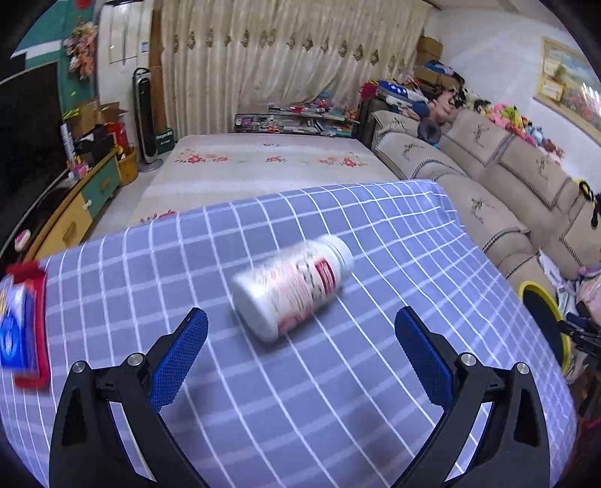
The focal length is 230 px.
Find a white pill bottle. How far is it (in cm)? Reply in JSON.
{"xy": [293, 287], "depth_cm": 13.2}
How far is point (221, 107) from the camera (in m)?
2.04
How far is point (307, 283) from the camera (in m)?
0.14
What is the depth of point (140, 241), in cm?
16.6
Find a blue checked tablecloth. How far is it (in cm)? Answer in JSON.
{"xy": [338, 394], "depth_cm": 12.3}
